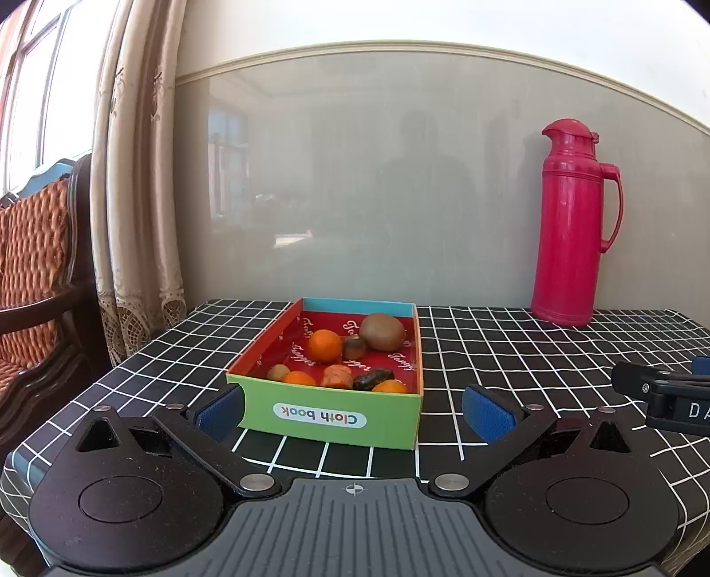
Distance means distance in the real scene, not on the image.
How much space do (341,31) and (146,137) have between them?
487 millimetres

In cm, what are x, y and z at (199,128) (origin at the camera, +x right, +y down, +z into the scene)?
(-36.2, -41.5, 63.4)

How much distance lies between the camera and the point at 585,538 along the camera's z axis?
0.119 feet

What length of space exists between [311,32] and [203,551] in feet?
2.68

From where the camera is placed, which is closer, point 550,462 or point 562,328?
point 550,462

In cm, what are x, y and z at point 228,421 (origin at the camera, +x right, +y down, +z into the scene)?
(-4.6, 4.2, 10.9)

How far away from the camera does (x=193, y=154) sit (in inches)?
25.75

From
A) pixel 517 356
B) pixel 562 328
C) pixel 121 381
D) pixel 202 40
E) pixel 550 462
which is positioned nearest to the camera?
pixel 550 462

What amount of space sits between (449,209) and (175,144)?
25.78 inches

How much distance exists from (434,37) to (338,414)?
727 mm

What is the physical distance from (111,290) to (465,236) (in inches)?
30.13

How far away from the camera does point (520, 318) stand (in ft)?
1.88

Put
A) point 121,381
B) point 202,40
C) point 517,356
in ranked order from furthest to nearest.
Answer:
point 202,40
point 517,356
point 121,381

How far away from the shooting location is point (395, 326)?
0.44 meters

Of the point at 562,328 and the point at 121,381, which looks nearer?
the point at 121,381

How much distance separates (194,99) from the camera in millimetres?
612

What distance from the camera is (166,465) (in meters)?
0.06

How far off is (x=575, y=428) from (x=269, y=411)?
0.808 feet

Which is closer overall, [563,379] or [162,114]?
[563,379]

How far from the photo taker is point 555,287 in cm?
53.7

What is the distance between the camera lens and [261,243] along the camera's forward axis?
27.40 inches

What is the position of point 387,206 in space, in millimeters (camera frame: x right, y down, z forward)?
(65, -200, 642)

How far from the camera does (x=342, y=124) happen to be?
602 millimetres
